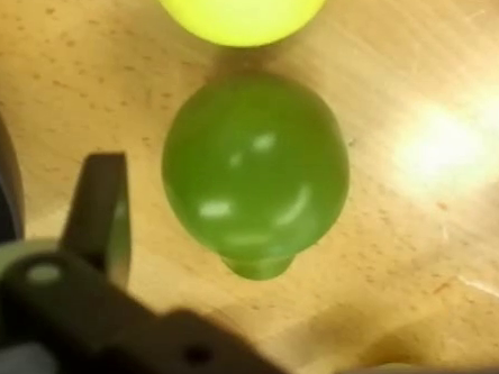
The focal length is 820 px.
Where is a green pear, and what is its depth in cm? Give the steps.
Position in the image: (256, 166)
Endpoints: (188, 100), (323, 235)
Span in pixels = √((323 − 188)² + (235 − 100)²) = 191 px
Actual span ≈ 6.2 cm
Distance = focal length × actual span ÷ span in pixels = 820 × 6.2 ÷ 191 = 26.6 cm
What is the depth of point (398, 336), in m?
0.369
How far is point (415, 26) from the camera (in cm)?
28.5
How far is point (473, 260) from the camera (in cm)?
34.4
